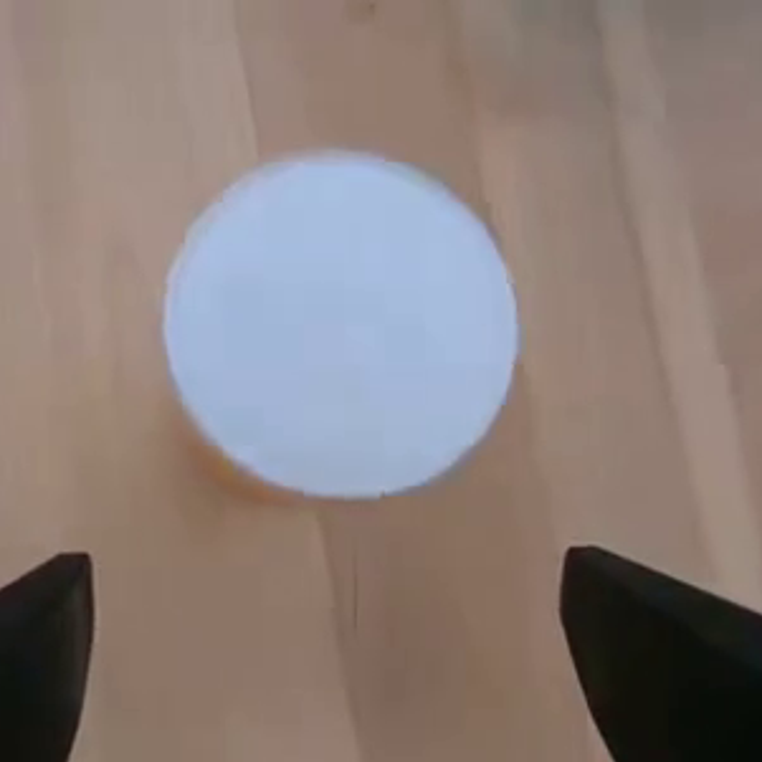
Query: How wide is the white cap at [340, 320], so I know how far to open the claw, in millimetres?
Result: 43 millimetres
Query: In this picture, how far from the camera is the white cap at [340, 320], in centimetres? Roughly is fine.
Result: 10 centimetres
